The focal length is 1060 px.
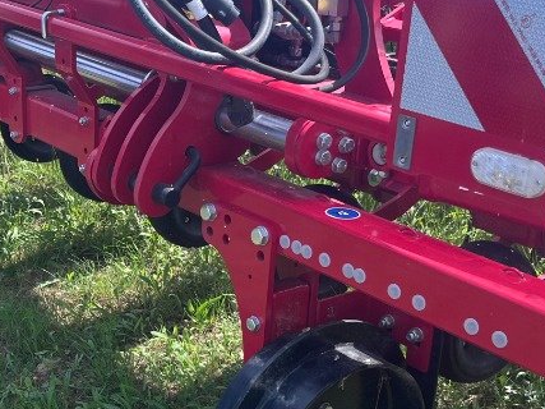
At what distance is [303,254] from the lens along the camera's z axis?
258 centimetres

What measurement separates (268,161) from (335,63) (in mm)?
360

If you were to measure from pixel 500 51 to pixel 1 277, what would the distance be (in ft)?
8.65

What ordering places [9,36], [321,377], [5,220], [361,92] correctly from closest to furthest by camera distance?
[321,377] → [361,92] → [9,36] → [5,220]

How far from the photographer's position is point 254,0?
10.3 feet

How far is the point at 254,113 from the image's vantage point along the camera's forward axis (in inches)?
114

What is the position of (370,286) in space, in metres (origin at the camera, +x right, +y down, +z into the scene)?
(0.22, 0.19, 2.43)

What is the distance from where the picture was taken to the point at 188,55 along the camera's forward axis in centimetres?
274

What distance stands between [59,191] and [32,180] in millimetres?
200

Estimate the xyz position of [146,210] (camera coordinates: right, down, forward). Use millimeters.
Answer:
(-353, 15, 2970)

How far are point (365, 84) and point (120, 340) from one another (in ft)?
4.49

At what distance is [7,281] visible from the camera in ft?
13.7

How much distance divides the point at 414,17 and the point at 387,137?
29 cm

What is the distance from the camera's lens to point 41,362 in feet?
11.9

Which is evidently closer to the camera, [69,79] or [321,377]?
[321,377]

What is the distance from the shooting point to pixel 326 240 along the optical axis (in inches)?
99.2

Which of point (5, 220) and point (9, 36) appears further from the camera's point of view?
point (5, 220)

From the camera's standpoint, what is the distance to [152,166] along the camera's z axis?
2895 mm

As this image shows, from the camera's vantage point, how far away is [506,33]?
6.90 ft

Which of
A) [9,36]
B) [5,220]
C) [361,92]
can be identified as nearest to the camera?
[361,92]

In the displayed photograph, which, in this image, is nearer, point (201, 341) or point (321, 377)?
point (321, 377)

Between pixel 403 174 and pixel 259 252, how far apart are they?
458 millimetres

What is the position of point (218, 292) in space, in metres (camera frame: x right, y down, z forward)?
(-0.21, 0.34, 4.12)
